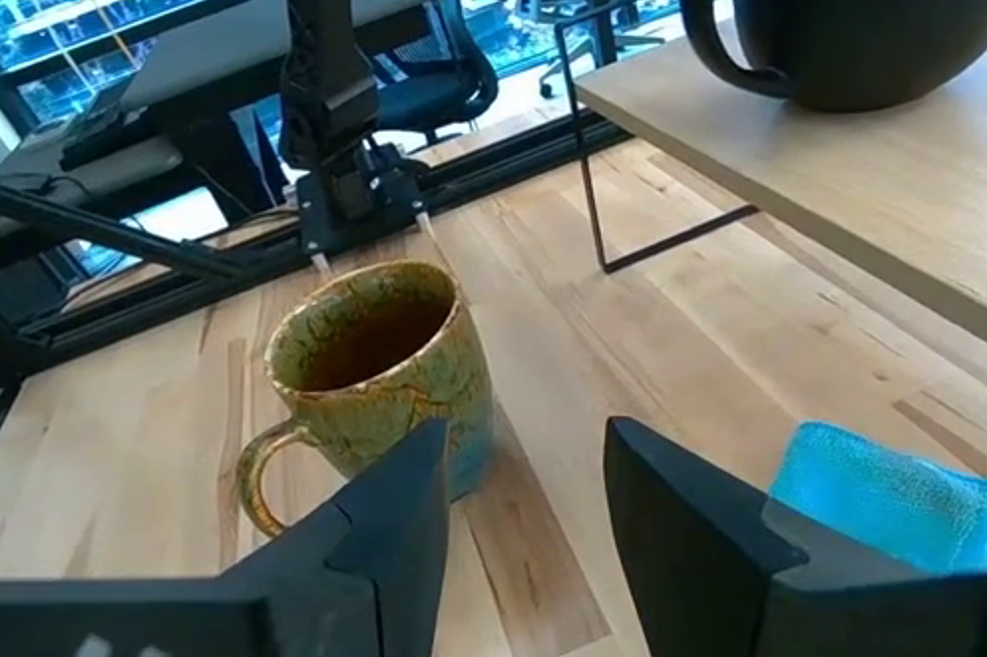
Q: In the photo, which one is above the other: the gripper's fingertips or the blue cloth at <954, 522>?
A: The gripper's fingertips.
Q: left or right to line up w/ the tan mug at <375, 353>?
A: Left.
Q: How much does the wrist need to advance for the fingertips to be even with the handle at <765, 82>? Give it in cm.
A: About 19.7 cm.
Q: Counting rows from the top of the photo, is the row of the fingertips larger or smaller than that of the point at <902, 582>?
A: Smaller.
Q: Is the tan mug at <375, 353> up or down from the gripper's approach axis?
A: Down.
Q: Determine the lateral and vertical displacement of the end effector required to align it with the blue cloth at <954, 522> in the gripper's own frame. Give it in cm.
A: Right: 17.3 cm, then down: 10.0 cm.
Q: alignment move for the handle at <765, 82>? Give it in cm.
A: Right: 11.1 cm, then up: 5.9 cm.
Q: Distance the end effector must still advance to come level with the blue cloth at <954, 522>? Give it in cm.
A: About 11.1 cm.
